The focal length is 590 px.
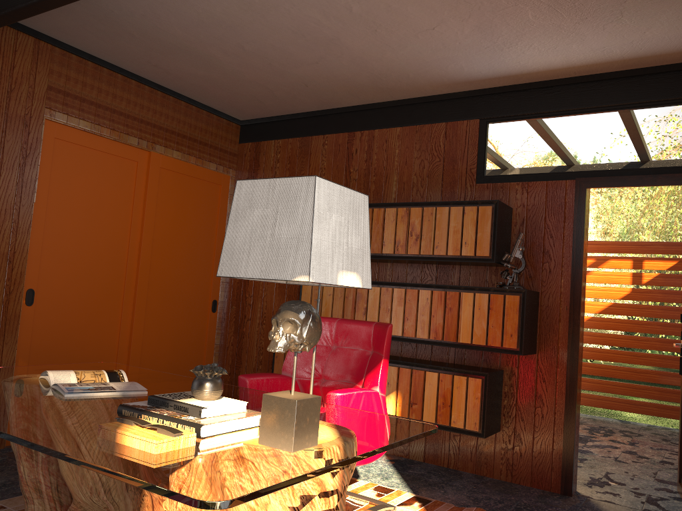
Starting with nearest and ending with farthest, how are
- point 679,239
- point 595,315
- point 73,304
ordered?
point 73,304
point 679,239
point 595,315

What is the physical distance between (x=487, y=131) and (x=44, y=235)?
3.03 m

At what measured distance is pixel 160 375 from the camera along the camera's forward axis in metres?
2.79

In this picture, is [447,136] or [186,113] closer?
[447,136]

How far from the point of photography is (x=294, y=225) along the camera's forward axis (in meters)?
1.52

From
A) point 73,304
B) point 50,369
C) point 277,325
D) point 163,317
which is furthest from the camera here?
point 163,317

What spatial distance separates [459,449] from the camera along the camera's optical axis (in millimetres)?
3900

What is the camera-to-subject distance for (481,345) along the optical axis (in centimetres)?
360

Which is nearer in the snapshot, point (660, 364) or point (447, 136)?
point (447, 136)

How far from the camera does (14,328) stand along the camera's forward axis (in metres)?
3.62

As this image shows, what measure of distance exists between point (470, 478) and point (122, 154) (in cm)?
327

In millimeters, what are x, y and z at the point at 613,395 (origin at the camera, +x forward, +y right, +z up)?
(12507, 5761, -2969)

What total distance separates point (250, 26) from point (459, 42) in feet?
3.95

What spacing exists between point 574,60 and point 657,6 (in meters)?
0.67

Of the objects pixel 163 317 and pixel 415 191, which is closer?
pixel 415 191

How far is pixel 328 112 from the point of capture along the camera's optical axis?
475 cm

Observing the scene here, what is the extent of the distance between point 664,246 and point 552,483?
3.74 m

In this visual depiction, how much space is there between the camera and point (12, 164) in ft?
11.8

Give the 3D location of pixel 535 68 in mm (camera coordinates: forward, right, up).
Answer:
(3656, 1202, 1161)

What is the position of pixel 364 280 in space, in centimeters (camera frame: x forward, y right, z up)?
(169, 7, -7)

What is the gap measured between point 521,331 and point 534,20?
5.63 ft

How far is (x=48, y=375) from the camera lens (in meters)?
2.32

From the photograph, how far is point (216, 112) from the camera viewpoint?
16.4 ft
